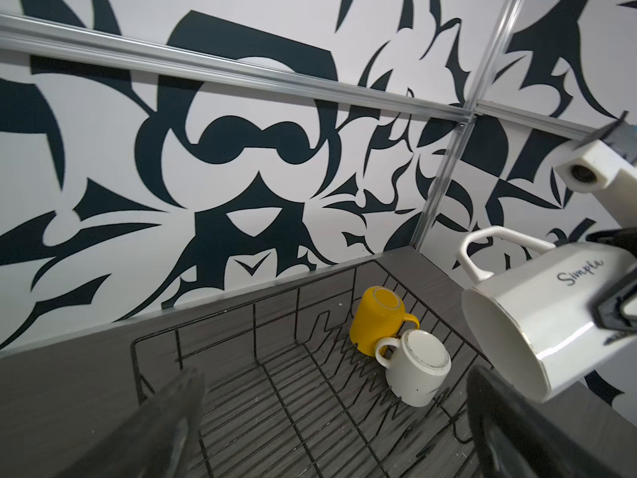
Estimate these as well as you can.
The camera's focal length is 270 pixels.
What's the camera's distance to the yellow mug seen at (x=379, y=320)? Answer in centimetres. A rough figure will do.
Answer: around 46 cm
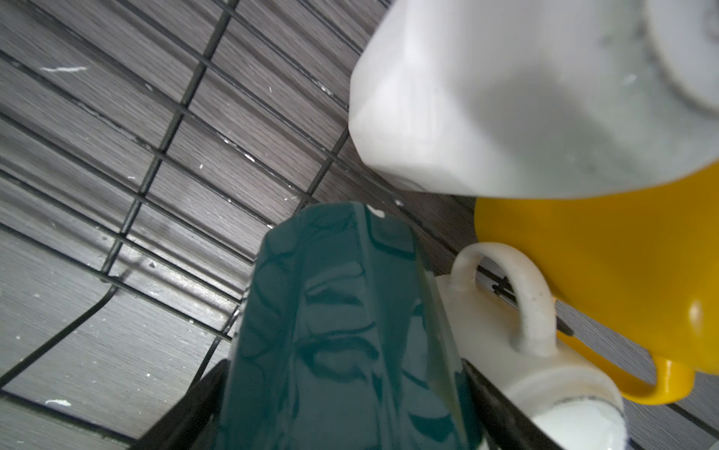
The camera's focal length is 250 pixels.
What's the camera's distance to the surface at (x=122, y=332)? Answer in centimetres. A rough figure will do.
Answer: around 18 cm
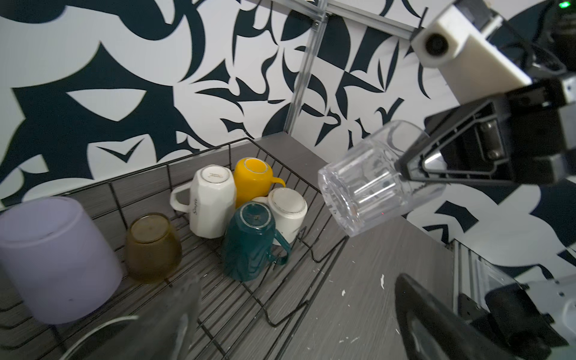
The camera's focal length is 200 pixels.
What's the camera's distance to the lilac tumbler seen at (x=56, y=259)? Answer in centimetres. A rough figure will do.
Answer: around 20 cm
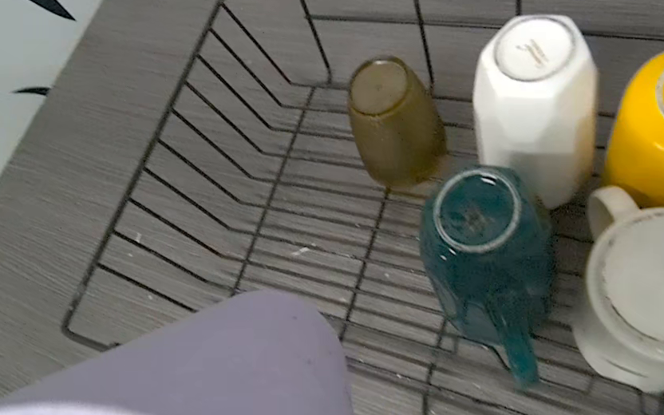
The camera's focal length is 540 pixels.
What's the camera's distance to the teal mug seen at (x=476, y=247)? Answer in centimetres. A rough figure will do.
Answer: around 28 cm
